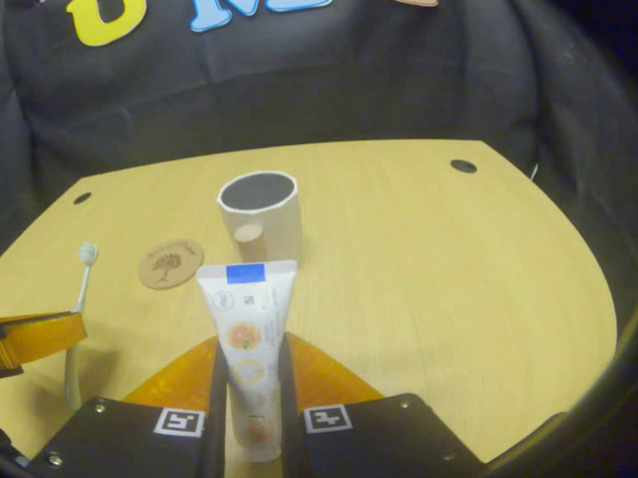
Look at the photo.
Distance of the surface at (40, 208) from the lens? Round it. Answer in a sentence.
I'd say 57 centimetres.
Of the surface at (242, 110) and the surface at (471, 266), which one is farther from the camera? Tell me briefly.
The surface at (242, 110), I'd say.
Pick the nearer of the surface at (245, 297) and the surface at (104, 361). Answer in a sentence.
It's the surface at (245, 297).
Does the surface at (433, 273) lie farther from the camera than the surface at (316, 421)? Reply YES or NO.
YES
